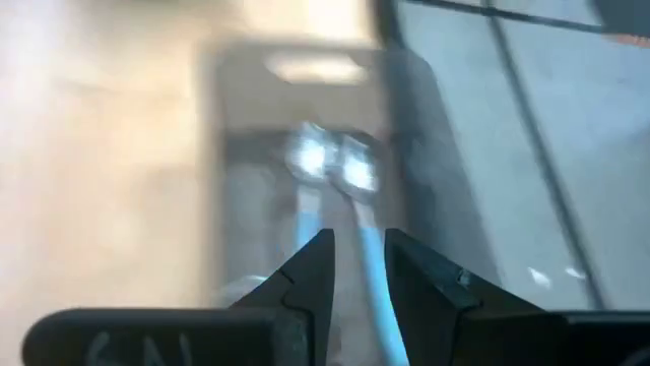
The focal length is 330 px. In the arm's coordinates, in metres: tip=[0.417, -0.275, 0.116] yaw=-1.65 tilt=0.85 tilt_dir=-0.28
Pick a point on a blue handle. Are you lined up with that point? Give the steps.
Blue handle: at (391, 341)
Going straight down, the gripper lands at: (303, 294)
Error right in the picture ≈ 0.057 m
Error up in the picture ≈ -0.028 m
Picture right, in the arm's axes = (cos(yaw), sin(yaw)) = (cos(-1.65), sin(-1.65)) = (-0.079, -0.997)
Picture up, in the arm's axes = (-sin(yaw), cos(yaw)) = (0.997, -0.079)
Move = error right · picture right + error up · picture up = 0.057 · (-0.079, -0.997) + (-0.028) · (0.997, -0.079) = (-0.032, -0.055) m
Target = tip + move = (0.417, -0.275) + (-0.032, -0.055) = (0.385, -0.330) m
Length of the move = √((-0.032)² + (-0.055)²) = 0.064 m
Lined up (within 0.02 m)? 0.064 ≥ 0.02, so no
